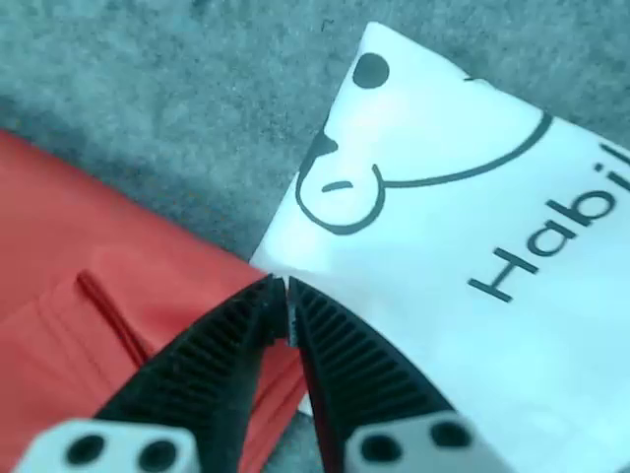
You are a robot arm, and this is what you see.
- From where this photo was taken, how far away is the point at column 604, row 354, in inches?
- ~6.3 in.
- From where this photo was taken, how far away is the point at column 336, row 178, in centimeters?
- ~13.8 cm.
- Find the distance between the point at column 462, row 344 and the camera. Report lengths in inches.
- ~6.3 in.
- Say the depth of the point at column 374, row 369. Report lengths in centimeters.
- ~9.6 cm.
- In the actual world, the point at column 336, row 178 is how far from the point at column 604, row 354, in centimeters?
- ~11.7 cm.
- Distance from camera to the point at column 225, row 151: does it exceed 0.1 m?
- Yes.
